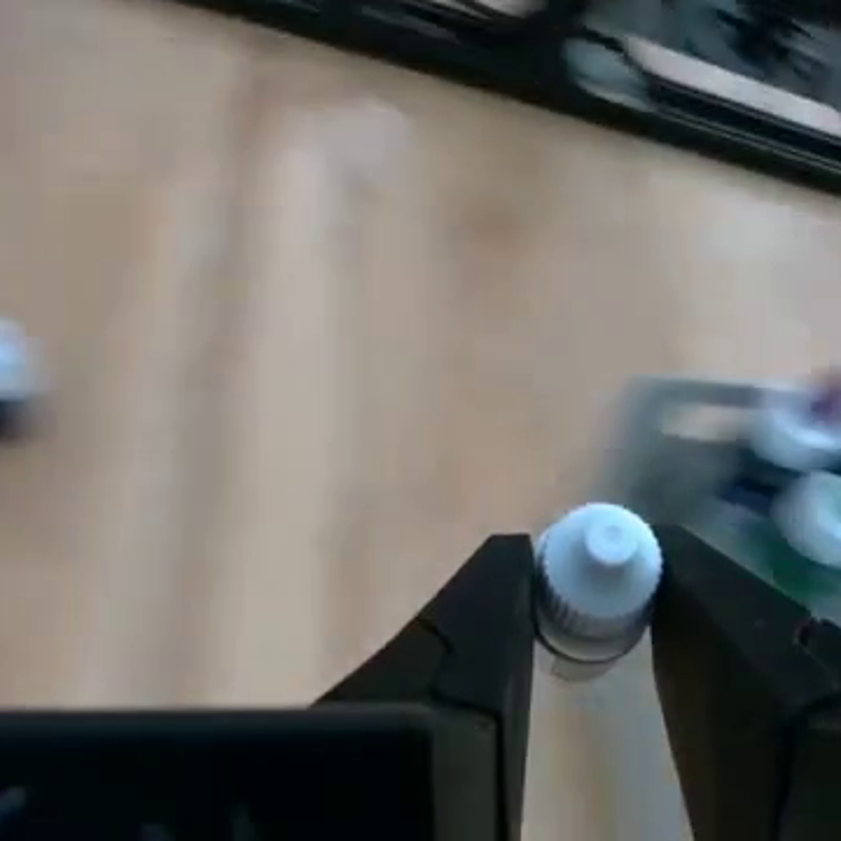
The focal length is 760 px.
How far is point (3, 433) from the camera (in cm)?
24.9
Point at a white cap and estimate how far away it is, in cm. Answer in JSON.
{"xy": [596, 547], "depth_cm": 8.9}
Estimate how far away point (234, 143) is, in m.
0.394
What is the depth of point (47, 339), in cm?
28.2
